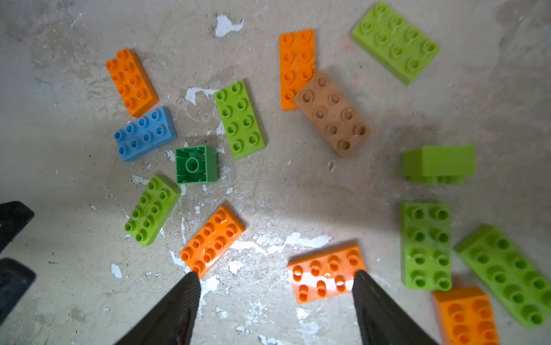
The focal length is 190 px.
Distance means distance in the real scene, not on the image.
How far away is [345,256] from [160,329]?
0.140 m

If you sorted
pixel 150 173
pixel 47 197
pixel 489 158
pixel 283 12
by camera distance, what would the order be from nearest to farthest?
pixel 489 158
pixel 283 12
pixel 150 173
pixel 47 197

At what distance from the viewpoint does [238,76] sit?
7.61 inches

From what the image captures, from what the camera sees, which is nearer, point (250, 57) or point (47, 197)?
point (250, 57)

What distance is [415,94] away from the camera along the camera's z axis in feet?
0.535

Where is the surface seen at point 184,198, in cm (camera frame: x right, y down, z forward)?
(-9.3, 2.6, 20.2)

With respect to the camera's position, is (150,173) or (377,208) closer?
(377,208)

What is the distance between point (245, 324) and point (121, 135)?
21.7 centimetres

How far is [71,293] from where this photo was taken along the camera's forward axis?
22.7 cm

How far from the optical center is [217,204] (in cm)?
19.5

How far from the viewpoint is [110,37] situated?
22.4cm

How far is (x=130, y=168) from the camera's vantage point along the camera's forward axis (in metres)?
0.215

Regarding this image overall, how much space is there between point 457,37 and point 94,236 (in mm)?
401

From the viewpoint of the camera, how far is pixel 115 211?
21.8 cm

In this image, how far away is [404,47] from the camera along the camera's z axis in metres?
0.156

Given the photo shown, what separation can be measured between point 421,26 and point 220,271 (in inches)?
10.81

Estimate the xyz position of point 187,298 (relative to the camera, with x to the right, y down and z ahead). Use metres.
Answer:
(-0.037, 0.051, 0.083)
